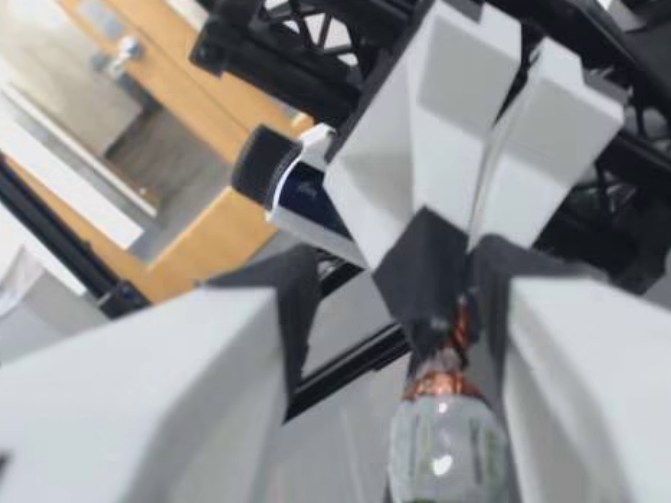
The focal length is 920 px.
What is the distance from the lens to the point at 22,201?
0.878 metres

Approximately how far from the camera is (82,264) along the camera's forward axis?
0.891m

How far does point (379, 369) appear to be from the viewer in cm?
79.0

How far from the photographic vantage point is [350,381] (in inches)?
31.85

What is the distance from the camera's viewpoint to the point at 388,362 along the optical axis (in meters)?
0.786

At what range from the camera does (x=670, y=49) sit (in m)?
0.586

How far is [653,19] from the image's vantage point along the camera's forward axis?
0.583 metres
